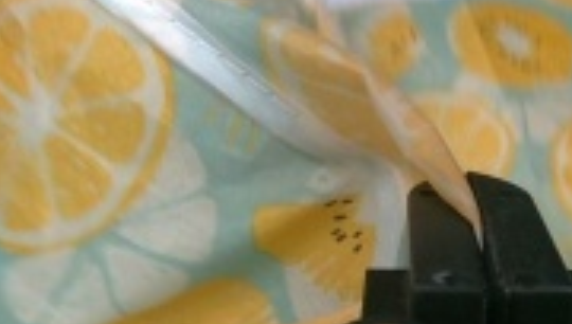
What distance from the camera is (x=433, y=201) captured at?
0.098m

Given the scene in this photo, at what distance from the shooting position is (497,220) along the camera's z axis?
3.43 inches

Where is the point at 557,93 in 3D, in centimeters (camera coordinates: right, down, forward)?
(9.6, -2.4, 23.3)

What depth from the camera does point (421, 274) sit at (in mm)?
77

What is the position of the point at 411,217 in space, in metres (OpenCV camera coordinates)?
(0.017, 0.008, 0.093)

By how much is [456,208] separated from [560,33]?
18.7 cm

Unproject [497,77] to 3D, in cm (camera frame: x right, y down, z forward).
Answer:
(7.7, -3.1, 24.4)

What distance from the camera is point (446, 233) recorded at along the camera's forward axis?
0.087 metres

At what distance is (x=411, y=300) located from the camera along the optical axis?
2.98 inches

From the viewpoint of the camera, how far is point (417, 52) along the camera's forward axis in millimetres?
257

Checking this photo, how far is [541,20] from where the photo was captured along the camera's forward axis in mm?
259

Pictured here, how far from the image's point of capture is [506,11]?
0.265m

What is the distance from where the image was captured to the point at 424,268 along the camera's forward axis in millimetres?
79
